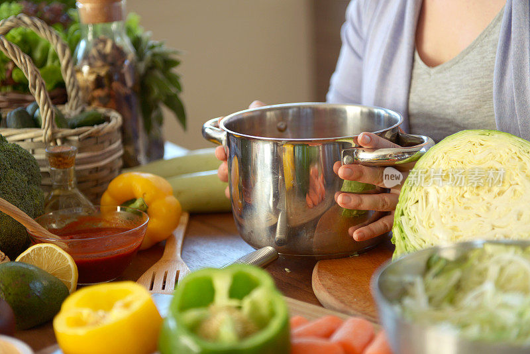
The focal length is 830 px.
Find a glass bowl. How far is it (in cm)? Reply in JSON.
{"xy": [95, 238], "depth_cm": 90.1}
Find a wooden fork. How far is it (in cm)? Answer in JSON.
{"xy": [167, 263], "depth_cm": 96.3}
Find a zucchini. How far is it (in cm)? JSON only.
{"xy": [181, 164], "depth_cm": 127.6}
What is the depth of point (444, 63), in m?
1.144
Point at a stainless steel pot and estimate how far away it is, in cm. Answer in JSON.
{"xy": [304, 172], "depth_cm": 87.0}
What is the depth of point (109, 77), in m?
1.263
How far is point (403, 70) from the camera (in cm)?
118.5
